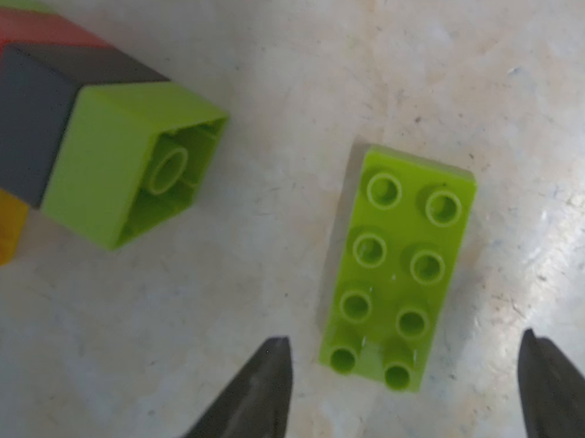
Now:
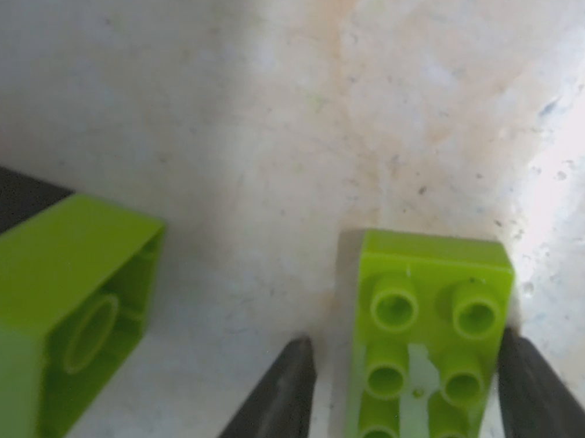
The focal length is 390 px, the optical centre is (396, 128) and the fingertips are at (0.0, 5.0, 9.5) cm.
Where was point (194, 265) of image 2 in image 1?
[241, 153]
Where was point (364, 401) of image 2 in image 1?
[350, 268]
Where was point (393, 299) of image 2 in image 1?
[385, 182]
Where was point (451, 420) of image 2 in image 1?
[414, 299]
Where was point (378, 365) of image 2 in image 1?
[365, 237]
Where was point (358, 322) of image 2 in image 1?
[355, 206]
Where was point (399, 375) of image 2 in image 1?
[380, 248]
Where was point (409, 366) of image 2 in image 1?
[389, 243]
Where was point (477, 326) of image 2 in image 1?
[444, 217]
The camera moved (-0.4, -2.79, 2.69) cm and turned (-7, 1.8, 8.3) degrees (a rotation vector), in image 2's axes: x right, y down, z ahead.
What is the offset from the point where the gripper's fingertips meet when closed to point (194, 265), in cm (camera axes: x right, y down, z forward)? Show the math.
Match in image 1: (241, 153)
Lens distortion: small
Without the rotation = (241, 153) rotated by (7, -1.8, -8.3) degrees = (229, 129)
Disparity in y = 129 - 265 = -136 px
Pixels from centre = 129 - 128 = 1 px
Depth = (focal length × move down - pixels from centre × move ahead) / disparity = (390 × (-2.79) - 1 × 2.69) / (-136) = (-1088.1 - 2.69) / (-136) = -1090.79 / (-136) = 8.0 cm
Right of the camera ≈ -4.2 cm
Down from the camera ≈ 2.6 cm
From the fingertips = (right, down, depth) - fingertips = (-4.2, 2.6, 8.0) - (0.0, 5.0, 9.5) = (-4.2, -2.4, -1.5) cm
Would closing now pinch that exact spot? no
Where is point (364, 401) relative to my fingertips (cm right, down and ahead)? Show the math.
Match in image 1: (350, 268)
Lens distortion: small
Without the rotation = (350, 268) rotated by (7, -1.8, -8.3) degrees = (356, 223)
Disparity in y = 223 - 401 = -178 px
Pixels from centre = 223 - 128 = 95 px
Depth = (focal length × move down - pixels from centre × move ahead) / disparity = (390 × (-2.79) - 95 × 2.69) / (-178) = (-1088.1 - 255.55) / (-178) = -1343.65 / (-178) = 7.5 cm
Right of the camera ≈ -0.6 cm
Down from the camera ≈ 4.8 cm
From the fingertips = (right, down, depth) - fingertips = (-0.6, 4.8, 7.5) - (0.0, 5.0, 9.5) = (-0.6, -0.2, -2.0) cm
Would closing now pinch that exact spot? yes
